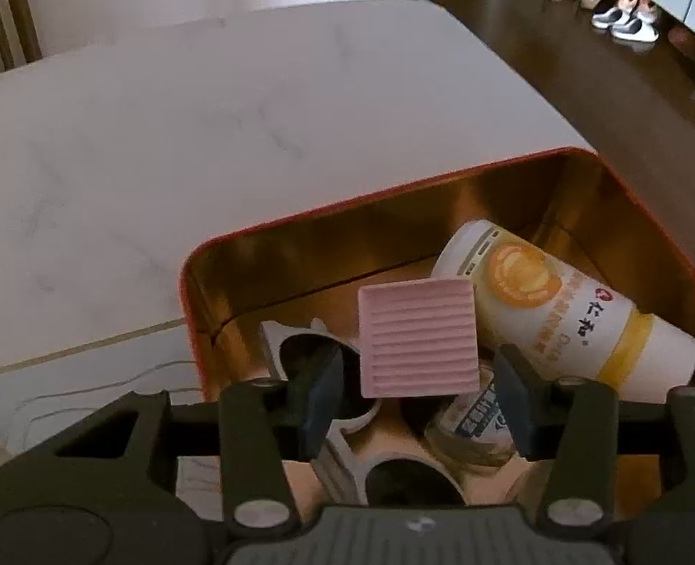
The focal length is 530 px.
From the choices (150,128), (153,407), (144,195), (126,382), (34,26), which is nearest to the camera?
(153,407)

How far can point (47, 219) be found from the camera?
0.278 meters

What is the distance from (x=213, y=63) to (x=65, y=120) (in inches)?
4.62

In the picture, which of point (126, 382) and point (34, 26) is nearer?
point (126, 382)

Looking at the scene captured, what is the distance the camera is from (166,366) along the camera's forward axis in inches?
8.94

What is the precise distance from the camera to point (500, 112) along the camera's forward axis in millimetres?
325

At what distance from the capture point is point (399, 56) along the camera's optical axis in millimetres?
360

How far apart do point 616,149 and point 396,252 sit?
143.9 cm

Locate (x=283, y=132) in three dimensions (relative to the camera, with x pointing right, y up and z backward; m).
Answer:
(-0.040, 0.090, -0.314)

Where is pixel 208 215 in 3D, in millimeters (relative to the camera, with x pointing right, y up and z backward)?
(-74, 34, -276)

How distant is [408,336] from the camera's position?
0.189 metres

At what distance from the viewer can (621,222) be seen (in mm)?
205

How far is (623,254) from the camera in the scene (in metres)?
0.209

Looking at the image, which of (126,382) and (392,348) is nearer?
(392,348)

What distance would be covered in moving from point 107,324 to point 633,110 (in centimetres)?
173.8

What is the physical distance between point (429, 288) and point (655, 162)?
1498 millimetres

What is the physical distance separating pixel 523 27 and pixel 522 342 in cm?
198.5

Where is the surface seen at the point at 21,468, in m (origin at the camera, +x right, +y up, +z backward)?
(-0.050, -0.029, -0.067)

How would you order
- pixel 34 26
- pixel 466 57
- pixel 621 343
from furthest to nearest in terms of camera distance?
pixel 34 26
pixel 466 57
pixel 621 343

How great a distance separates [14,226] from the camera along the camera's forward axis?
0.274m

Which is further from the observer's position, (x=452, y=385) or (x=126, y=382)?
(x=126, y=382)

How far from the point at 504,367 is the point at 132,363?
0.170 meters

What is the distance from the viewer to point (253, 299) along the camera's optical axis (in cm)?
22.1
